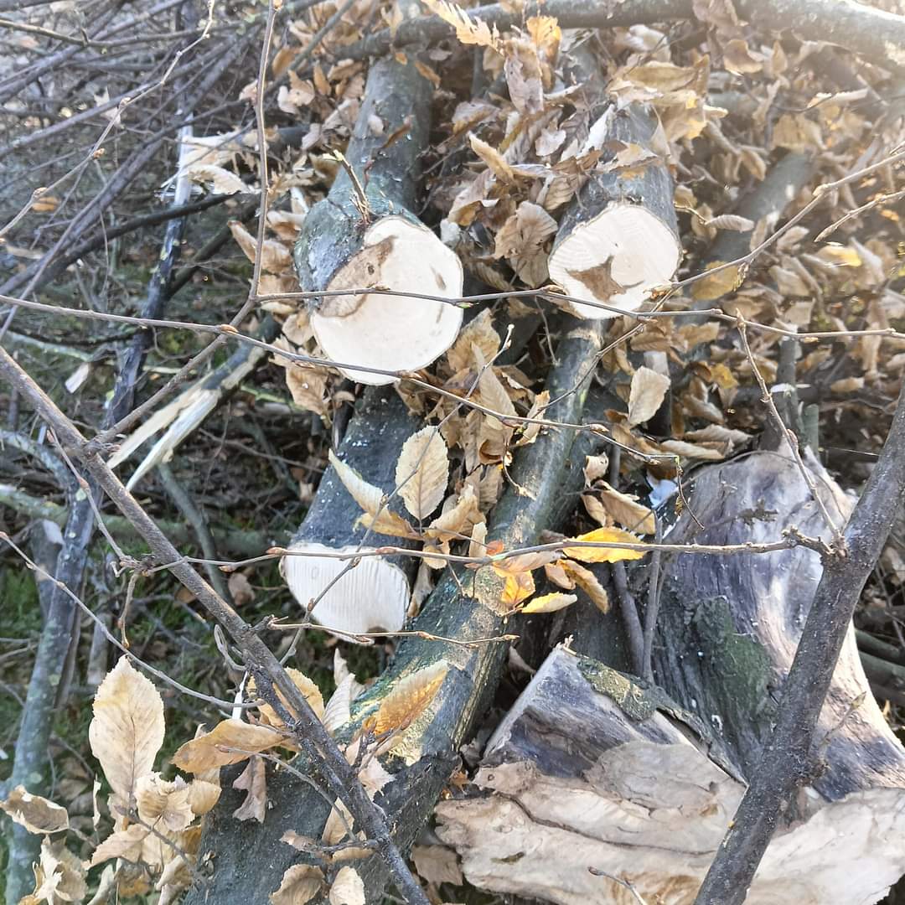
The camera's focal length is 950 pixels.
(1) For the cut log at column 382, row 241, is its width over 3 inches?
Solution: Yes.
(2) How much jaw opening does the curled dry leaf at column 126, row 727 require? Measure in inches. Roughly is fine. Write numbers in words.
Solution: Two inches.
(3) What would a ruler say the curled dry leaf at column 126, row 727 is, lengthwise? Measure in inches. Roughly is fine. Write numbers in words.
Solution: Four inches.
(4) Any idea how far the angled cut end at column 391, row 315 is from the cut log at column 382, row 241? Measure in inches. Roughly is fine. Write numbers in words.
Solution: Two inches.
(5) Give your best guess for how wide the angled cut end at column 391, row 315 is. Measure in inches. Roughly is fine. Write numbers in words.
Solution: Five inches.
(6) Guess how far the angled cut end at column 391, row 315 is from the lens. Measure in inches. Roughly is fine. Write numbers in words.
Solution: Thirty inches.
